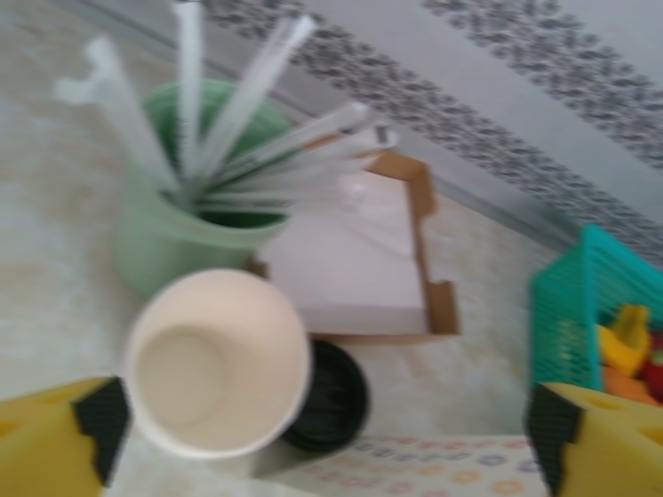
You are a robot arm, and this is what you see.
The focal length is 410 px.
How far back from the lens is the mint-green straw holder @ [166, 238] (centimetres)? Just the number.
23.5
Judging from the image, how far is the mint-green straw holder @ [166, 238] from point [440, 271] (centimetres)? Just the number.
37.0
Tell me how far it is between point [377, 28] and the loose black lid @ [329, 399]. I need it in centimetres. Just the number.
36.9
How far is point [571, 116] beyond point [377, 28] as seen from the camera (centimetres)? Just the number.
6.5
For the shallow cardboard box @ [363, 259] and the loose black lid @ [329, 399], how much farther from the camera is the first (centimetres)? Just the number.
8.2
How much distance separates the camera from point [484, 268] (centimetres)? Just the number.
56.0
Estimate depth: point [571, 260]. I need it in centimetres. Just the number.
53.1
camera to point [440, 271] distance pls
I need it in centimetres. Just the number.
51.6
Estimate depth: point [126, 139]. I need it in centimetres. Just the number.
19.7
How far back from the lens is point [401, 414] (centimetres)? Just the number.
41.4
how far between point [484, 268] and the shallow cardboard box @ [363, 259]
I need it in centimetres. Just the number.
21.5
